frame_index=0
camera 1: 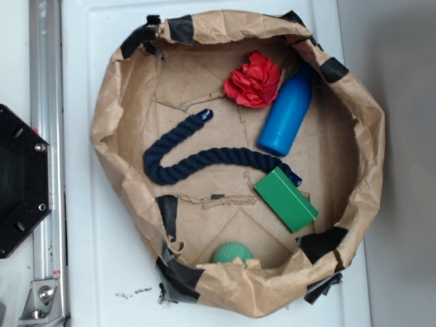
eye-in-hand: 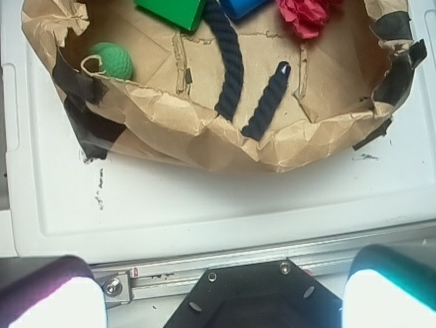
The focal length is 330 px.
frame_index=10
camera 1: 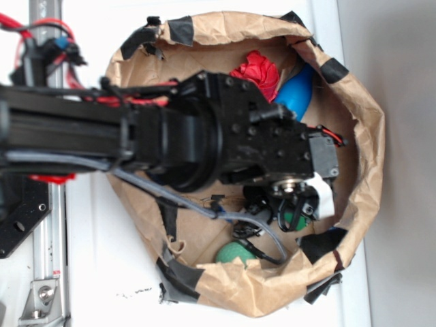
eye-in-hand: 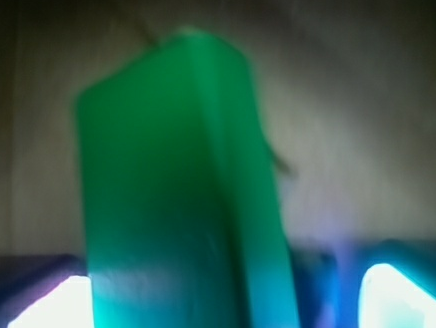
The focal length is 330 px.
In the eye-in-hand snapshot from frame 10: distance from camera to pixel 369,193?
7.2 cm.

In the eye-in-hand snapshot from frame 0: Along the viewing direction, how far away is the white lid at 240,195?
30.1 cm.

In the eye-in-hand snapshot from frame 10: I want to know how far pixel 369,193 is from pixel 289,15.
4.3 cm.

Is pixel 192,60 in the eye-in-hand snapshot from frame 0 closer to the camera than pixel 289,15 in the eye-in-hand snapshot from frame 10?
No.

